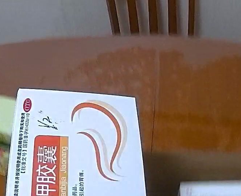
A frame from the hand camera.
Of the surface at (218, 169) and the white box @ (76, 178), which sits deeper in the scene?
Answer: the surface at (218, 169)
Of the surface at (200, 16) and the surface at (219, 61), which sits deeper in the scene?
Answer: the surface at (200, 16)
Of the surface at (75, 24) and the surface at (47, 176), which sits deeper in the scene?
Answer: the surface at (75, 24)
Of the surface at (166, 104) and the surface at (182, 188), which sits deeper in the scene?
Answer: the surface at (166, 104)
